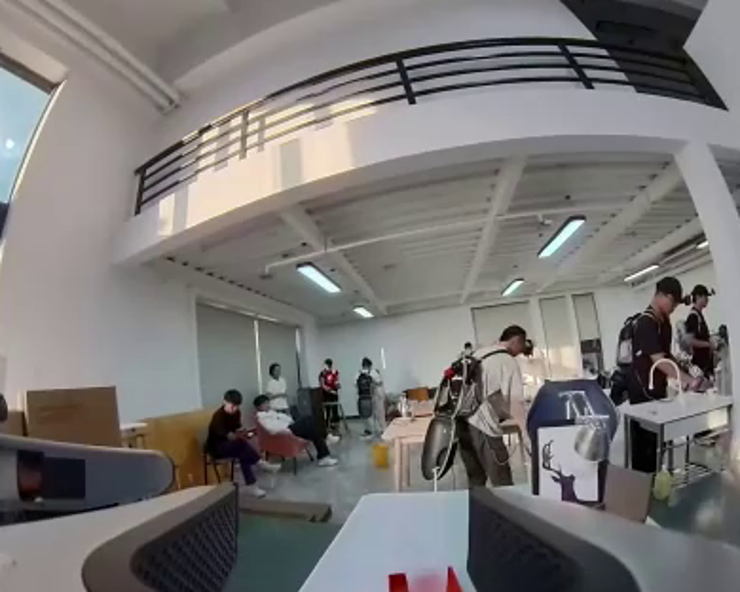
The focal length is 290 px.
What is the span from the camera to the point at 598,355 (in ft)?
13.121

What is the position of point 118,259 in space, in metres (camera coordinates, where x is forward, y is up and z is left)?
(2.406, 0.492, 2.573)

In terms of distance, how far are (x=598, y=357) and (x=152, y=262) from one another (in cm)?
656.3

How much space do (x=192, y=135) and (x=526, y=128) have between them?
3.050 metres

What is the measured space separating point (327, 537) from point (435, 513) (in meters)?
1.324

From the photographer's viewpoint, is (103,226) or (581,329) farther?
(581,329)

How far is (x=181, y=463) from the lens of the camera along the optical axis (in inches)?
96.15

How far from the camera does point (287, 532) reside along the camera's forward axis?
1.423m

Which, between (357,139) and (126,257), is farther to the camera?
(126,257)

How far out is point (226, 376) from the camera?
3864 mm

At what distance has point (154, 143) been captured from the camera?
9.373 feet

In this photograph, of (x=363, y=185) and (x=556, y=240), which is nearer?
(x=363, y=185)

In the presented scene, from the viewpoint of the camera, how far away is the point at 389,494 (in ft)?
2.117

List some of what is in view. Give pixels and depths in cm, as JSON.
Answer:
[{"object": "cup", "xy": [429, 591], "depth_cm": 27.8}]

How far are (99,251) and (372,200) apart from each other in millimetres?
2797

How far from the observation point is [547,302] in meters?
4.420

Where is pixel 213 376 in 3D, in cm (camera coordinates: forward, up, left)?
(361.2, -108.6, 222.6)

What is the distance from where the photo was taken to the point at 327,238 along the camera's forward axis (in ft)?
10.819
